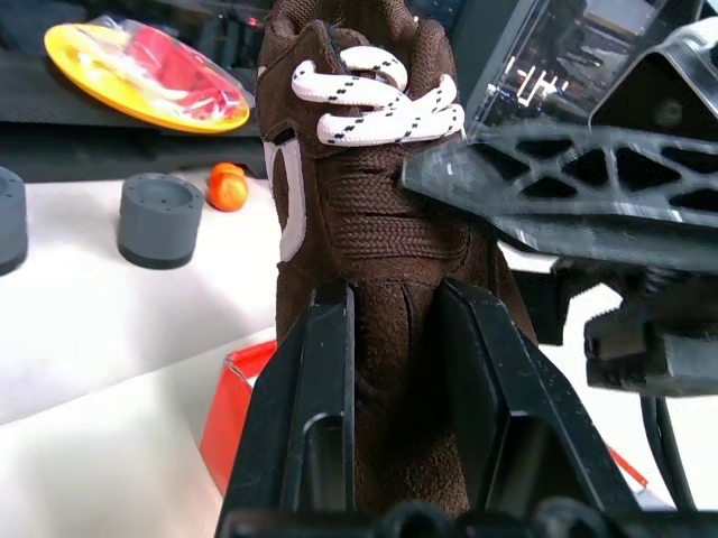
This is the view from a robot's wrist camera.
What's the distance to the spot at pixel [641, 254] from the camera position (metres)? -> 0.082 metres
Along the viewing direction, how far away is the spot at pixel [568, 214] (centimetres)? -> 8.2 centimetres
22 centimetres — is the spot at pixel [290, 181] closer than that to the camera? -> yes
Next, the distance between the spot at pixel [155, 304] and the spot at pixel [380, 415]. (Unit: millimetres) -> 292 millimetres
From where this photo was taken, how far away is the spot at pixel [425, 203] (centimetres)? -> 9.7 centimetres
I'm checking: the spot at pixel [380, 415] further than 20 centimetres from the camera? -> no
